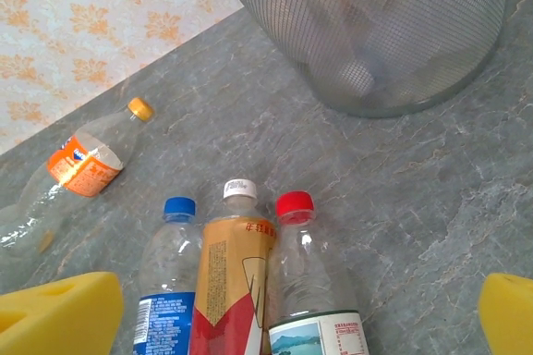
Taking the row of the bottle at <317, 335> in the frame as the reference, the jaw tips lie above it.
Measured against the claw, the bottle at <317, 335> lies right.
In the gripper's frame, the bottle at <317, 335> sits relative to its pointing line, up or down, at 13.1 cm down.
